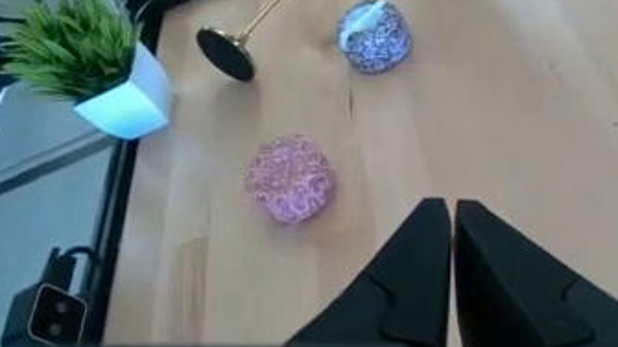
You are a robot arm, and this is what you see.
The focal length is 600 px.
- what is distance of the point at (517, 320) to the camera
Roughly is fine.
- ~0.07 m.
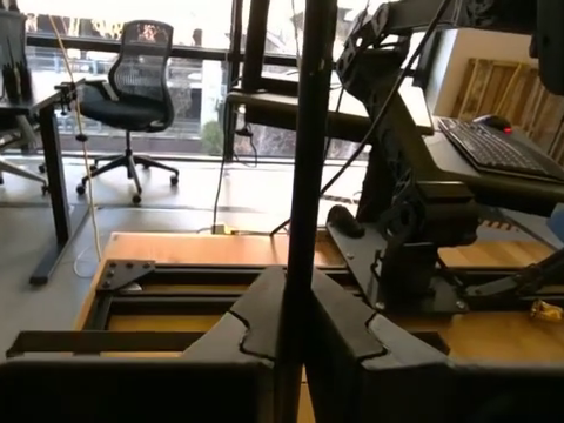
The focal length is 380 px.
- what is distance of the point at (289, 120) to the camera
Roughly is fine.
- ~0.86 m.
